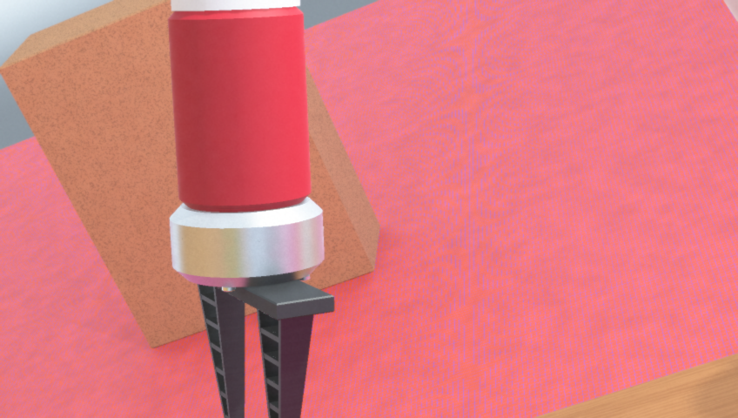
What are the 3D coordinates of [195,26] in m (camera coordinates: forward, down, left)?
(0.498, -0.064, 0.061)

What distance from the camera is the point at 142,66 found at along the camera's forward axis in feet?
9.899

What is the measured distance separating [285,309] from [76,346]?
123.23 inches

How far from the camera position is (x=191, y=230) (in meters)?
0.509

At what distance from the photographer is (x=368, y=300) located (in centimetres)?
307.1

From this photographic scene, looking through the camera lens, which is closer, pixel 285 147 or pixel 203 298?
pixel 285 147

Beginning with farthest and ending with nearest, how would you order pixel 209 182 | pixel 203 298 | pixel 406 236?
pixel 406 236
pixel 203 298
pixel 209 182

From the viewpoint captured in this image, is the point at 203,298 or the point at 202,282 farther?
the point at 203,298

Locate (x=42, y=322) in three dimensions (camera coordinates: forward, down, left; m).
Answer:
(3.764, 0.302, 0.869)

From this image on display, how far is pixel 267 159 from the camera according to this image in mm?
505

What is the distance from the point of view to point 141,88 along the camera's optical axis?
9.967ft

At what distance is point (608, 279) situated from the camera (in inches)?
107.05

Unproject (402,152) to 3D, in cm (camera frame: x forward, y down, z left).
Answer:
(379.0, -15.0, -9.0)

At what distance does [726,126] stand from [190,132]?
2.741m

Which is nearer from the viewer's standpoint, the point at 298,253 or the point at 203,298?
the point at 298,253

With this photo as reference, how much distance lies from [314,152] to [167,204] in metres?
0.356

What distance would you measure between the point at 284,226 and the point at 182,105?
57 mm

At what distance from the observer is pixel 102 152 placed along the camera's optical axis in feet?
10.194

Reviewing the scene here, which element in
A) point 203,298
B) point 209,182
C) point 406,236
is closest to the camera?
point 209,182

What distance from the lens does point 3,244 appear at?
453.7cm

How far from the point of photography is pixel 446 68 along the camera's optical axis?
427.7cm

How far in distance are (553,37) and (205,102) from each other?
12.130 ft

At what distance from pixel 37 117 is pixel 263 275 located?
105.26 inches
